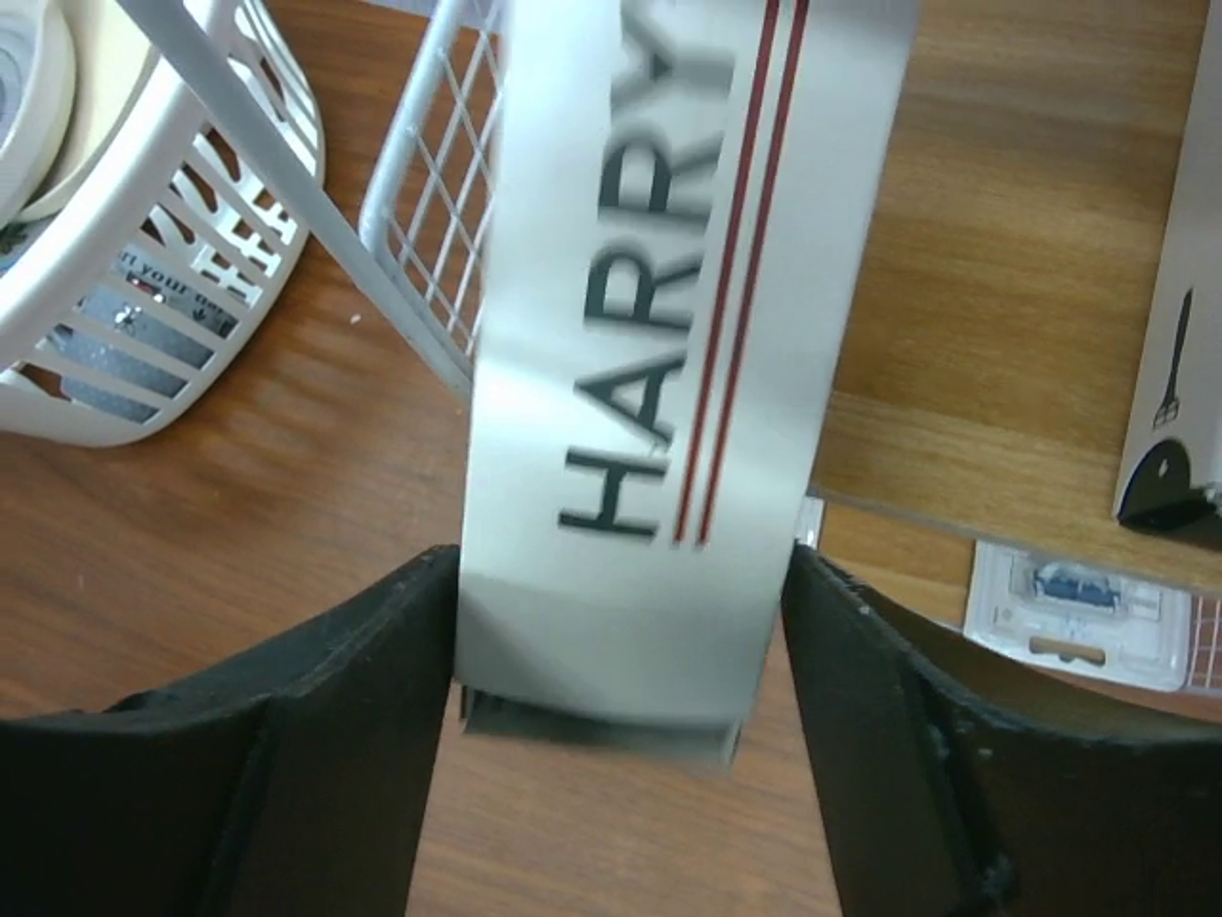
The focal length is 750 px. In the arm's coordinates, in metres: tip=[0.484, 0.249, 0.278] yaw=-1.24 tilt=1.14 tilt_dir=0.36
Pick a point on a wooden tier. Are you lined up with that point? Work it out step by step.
Wooden tier: at (993, 287)
Spot straight below the gripper: (619, 560)
Offset right in the picture ≈ 0.082 m
Offset up in the picture ≈ 0.060 m
Picture right, in the arm's axes = (cos(yaw), sin(yaw)) = (cos(-1.24), sin(-1.24)) = (0.325, -0.946)
Picture up, in the arm's axes = (-sin(yaw), cos(yaw)) = (0.946, 0.325)
Move = offset right × picture right + offset up × picture up = 0.082 × (0.325, -0.946) + 0.060 × (0.946, 0.325) = (0.083, -0.058) m
Goal = tip + move = (0.484, 0.249) + (0.083, -0.058) = (0.567, 0.191) m
Distance to move = √(0.083² + (-0.058)²) = 0.101 m
Lined up (within 0.02 m)? 0.101 ≥ 0.02, so no
